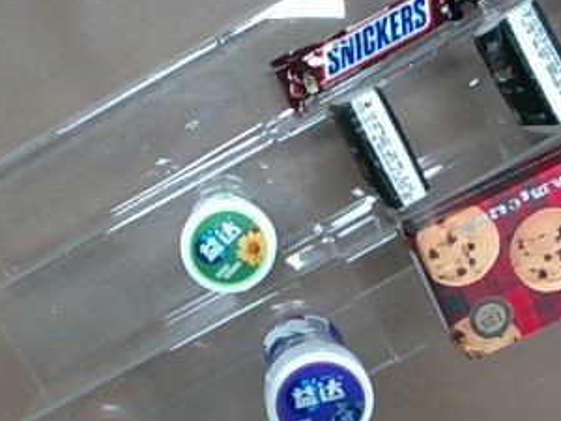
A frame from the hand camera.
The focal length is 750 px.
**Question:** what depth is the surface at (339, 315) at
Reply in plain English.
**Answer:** The surface at (339, 315) lies at roughly 46.9 centimetres from the camera.

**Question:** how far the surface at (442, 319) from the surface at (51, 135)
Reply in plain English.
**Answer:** Measured in 3D, the distance from the surface at (442, 319) to the surface at (51, 135) is 31.6 centimetres.

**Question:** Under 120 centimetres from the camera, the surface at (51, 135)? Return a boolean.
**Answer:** True

